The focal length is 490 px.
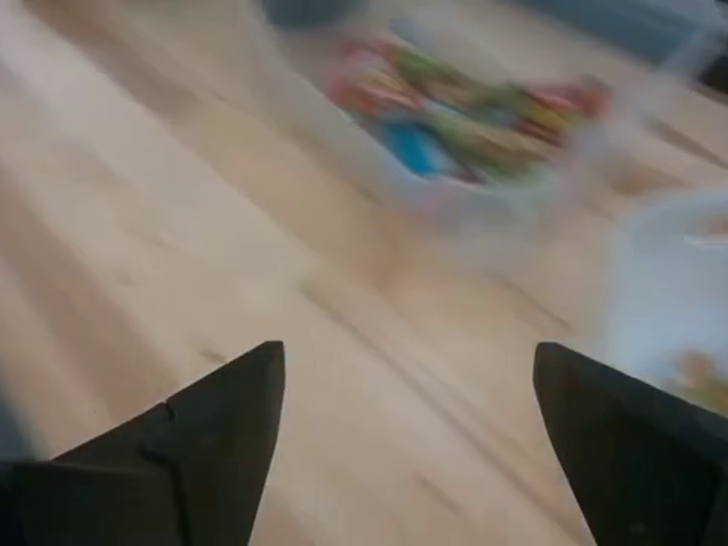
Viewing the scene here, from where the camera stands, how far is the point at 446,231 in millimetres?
259

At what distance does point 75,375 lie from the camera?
0.824 ft

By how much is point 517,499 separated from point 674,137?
0.707ft

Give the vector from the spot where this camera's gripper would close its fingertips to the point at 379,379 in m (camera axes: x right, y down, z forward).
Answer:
(-0.003, 0.031, 0.124)

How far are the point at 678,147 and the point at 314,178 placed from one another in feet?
0.673

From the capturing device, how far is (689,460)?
2.47 inches

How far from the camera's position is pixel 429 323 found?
24.3 centimetres

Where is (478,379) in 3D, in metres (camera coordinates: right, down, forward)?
(0.053, 0.050, 0.228)

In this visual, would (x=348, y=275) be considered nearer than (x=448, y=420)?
No

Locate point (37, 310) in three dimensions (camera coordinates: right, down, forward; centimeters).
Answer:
(-18.2, 2.1, 27.2)

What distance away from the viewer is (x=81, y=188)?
310 millimetres

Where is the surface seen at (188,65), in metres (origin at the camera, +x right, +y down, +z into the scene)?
(-0.125, -0.148, 0.351)

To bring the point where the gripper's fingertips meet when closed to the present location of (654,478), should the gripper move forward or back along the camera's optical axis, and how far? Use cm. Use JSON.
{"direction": "back", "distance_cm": 4.0}

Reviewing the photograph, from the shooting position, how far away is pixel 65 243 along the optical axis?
291 mm

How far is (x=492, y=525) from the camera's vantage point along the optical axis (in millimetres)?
200

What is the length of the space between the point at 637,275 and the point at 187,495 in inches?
6.79

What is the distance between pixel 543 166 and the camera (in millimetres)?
247

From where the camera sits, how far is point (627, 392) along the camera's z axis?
7.9 cm

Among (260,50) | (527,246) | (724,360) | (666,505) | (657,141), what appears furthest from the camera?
(260,50)

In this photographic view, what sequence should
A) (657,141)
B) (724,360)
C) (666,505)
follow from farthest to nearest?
(657,141), (724,360), (666,505)

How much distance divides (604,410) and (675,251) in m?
0.136

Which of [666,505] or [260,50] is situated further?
[260,50]

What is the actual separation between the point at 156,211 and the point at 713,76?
13.23 inches

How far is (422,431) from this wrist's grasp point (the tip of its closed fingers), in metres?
0.123

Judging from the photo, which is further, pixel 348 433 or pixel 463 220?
pixel 463 220

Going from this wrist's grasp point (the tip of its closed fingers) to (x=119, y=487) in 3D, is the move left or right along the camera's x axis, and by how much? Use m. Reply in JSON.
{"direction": "left", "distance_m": 0.034}

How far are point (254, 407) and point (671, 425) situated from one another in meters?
0.064
